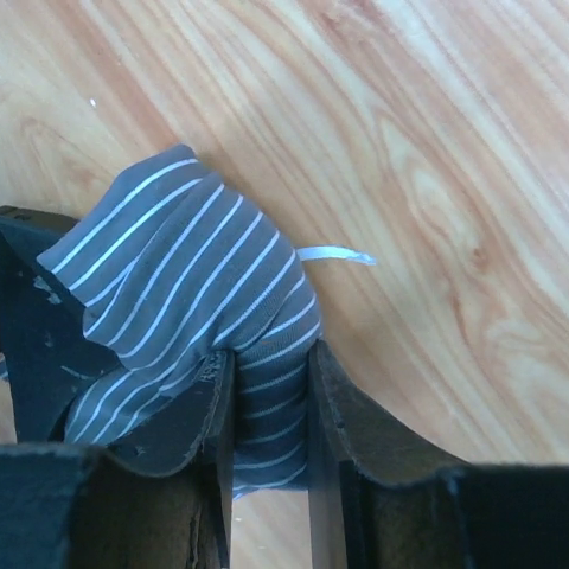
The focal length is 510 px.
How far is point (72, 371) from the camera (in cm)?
16.8
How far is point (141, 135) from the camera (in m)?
0.159
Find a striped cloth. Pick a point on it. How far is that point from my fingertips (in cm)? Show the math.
Where the fingertips would meet: at (275, 349), depth ≈ 14.9 cm
Striped cloth: at (178, 266), depth ≈ 13.1 cm
Forward = object depth − fingertip depth = 13.1 − 14.9 = -1.8 cm
Right of the fingertips ≈ -2.5 cm
Down from the fingertips ≈ -2.3 cm
Distance = √(forward² + right² + down²) = √((-1.8)² + (-2.5)² + (-2.3)²) = 3.8 cm
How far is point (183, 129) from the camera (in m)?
0.152
